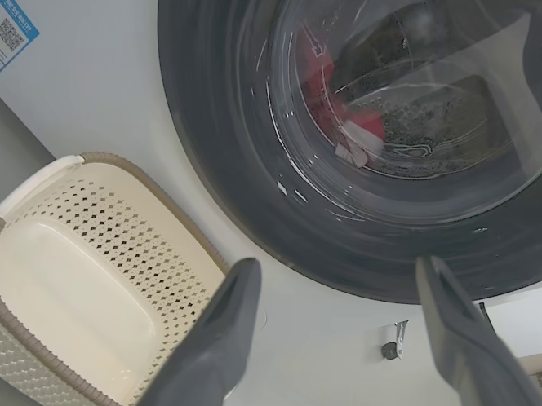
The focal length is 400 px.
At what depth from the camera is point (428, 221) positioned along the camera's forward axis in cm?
40.0

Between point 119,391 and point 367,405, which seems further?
point 367,405

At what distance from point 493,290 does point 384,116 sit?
0.22 m

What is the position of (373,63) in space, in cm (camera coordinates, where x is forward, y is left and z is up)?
(40.6, -10.7, 14.5)

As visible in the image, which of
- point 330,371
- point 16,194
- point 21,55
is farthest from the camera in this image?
point 330,371

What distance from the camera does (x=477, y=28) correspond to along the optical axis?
0.34 metres

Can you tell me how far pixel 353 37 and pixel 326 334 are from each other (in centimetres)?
37.7

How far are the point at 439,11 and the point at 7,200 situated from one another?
390 mm

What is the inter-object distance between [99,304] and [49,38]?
0.29 meters

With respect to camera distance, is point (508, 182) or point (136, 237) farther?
point (136, 237)

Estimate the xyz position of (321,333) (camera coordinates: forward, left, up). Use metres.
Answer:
(0.542, -0.069, -0.180)

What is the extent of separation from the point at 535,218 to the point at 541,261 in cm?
4.3

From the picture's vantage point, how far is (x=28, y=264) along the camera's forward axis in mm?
453

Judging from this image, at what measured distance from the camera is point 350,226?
407mm

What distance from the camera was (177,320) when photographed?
1.722 ft

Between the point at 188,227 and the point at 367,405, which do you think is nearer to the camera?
the point at 188,227

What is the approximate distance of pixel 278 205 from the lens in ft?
1.32

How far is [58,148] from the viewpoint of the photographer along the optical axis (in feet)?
1.57

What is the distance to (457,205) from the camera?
0.39 m

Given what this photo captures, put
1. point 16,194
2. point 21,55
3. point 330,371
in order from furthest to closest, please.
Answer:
1. point 330,371
2. point 21,55
3. point 16,194

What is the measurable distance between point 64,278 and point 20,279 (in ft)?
0.15

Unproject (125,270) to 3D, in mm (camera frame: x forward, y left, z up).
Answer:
(514, 174, -83)

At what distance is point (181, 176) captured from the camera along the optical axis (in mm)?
455
